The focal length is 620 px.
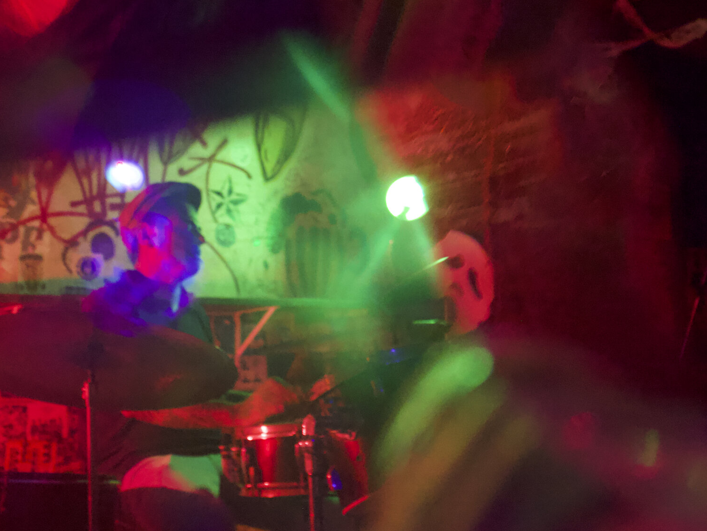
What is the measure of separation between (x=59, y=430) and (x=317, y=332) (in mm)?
1789

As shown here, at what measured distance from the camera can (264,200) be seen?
5.08 meters

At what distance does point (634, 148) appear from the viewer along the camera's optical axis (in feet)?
10.4

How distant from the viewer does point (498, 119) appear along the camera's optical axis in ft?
11.6

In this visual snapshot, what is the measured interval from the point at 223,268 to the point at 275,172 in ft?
2.96

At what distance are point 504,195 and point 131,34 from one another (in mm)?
2680

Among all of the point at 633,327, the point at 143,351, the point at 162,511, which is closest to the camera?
the point at 143,351

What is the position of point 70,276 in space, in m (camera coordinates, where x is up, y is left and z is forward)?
(-0.08, 1.91, 4.28)

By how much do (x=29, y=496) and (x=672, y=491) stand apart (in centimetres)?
267

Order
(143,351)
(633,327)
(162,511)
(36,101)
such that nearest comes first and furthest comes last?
(143,351) → (162,511) → (633,327) → (36,101)

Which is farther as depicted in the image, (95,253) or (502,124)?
(95,253)

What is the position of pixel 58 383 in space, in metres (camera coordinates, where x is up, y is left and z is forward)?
(-0.43, 1.07, 2.30)

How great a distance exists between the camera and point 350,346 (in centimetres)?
443

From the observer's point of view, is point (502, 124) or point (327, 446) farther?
point (502, 124)

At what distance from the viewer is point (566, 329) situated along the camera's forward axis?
10.2 feet

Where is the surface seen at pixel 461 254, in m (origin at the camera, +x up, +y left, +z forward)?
(0.07, -0.65, 3.71)

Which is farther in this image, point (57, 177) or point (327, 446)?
point (57, 177)

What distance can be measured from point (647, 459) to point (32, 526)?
102 inches

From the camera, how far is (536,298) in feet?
10.6

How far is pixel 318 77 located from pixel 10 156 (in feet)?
7.09

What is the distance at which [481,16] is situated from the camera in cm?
337

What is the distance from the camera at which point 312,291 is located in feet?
16.2

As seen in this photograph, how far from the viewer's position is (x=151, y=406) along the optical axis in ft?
7.70
